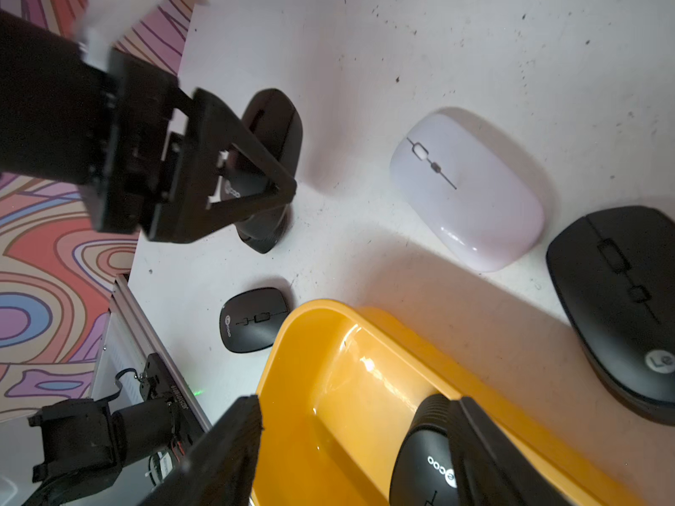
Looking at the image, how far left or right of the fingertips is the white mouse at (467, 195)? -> right: 67 mm
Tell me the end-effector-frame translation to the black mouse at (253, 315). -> left: 109 mm, down: 90 mm and forward: 163 mm
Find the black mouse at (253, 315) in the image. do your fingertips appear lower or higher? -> lower
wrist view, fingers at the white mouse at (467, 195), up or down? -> up
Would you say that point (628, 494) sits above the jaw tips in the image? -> no
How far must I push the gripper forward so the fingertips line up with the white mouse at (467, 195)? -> 118 mm
